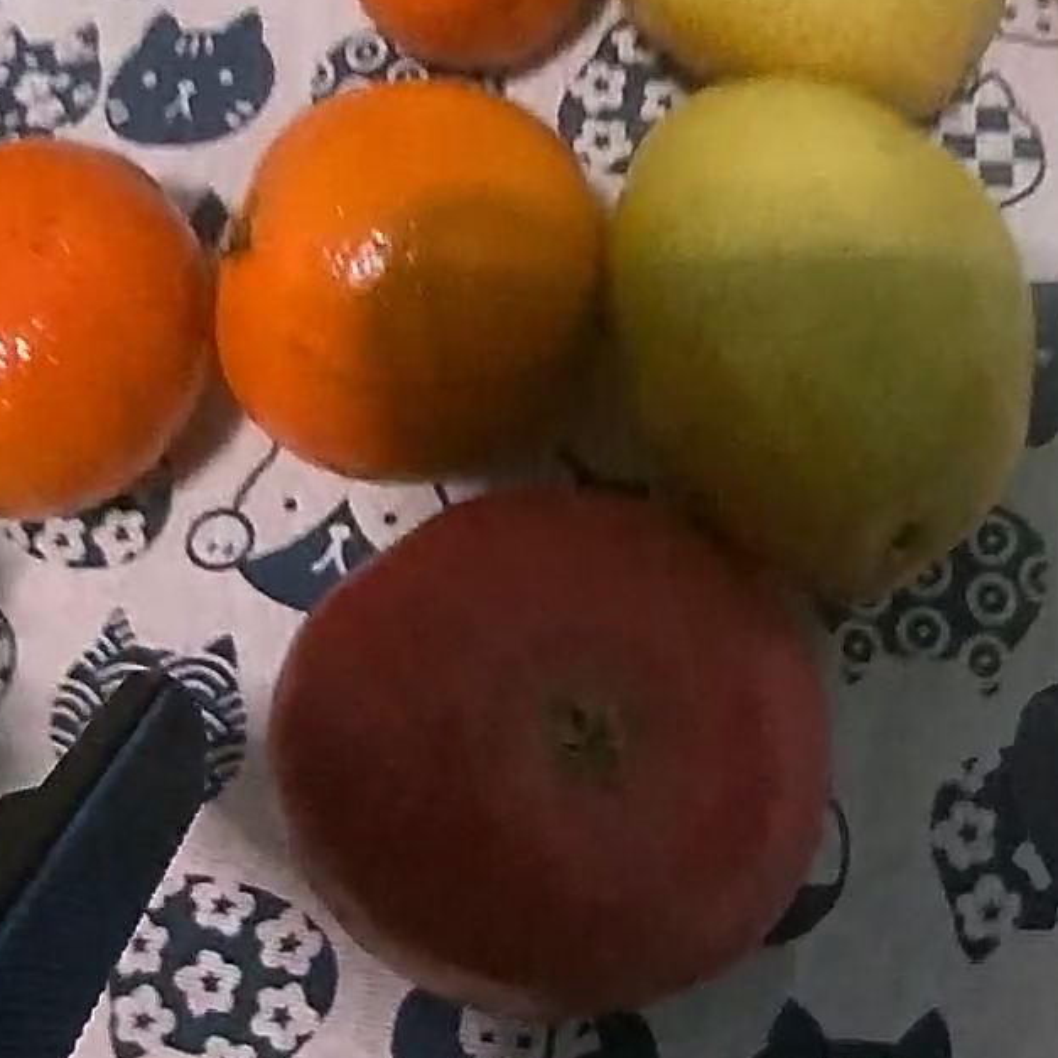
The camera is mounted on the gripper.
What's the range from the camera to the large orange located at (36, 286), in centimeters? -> 14.0 cm.
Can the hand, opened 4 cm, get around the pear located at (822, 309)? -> Nope.
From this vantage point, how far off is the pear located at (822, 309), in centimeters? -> 12.3 cm.
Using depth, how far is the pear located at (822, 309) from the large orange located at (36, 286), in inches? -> 4.5 in.
